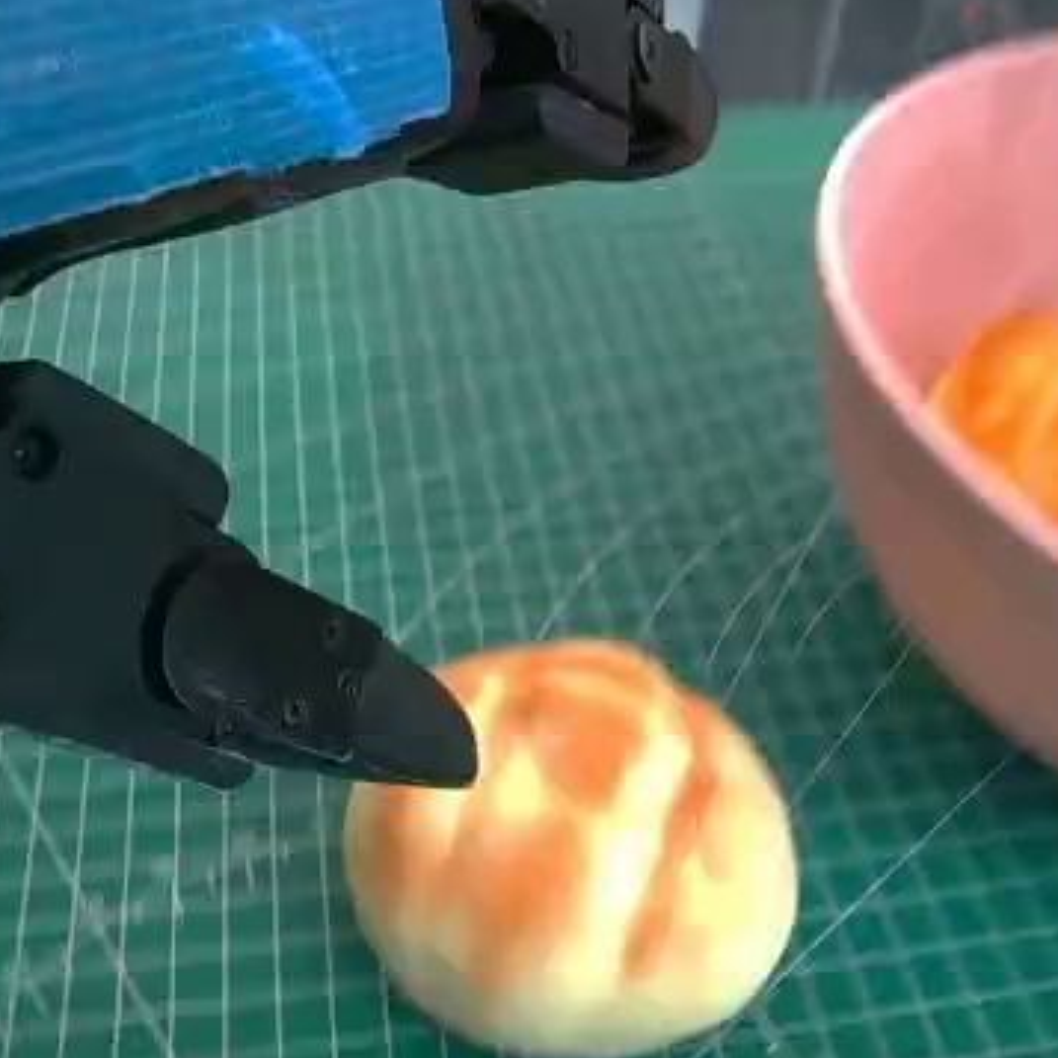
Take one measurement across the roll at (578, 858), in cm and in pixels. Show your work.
Real size ≈ 7.4 cm
Opposite edges: (457, 1036), (693, 691)
Size in the image = √((693 − 457)² + (1036 − 691)²) = 418 px
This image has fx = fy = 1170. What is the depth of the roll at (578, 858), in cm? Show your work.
Distance from the camera = focal length × real size ÷ size in the image = 1170 × 7.4 ÷ 418 = 20.7 cm
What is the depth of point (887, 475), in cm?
19.8
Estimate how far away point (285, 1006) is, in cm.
21.7
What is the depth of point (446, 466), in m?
0.315
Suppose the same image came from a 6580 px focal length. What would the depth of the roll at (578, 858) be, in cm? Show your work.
Distance from the camera = focal length × real size ÷ size in the image = 6580 × 7.4 ÷ 418 = 116.5 cm
